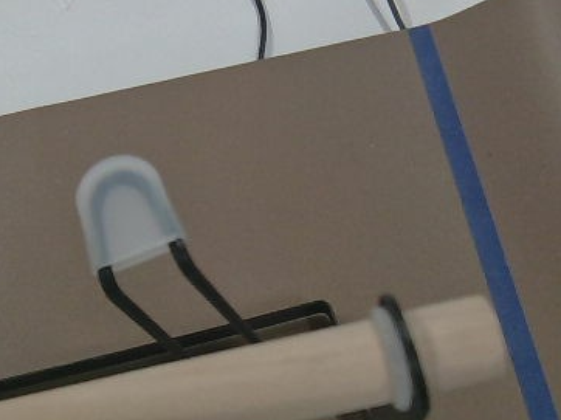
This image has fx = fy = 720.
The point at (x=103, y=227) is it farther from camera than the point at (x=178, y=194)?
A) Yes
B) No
B

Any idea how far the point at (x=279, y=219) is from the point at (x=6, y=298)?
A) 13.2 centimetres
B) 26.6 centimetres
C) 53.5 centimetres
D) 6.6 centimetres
A

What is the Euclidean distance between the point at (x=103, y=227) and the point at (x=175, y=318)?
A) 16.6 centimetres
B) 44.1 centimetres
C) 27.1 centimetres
A

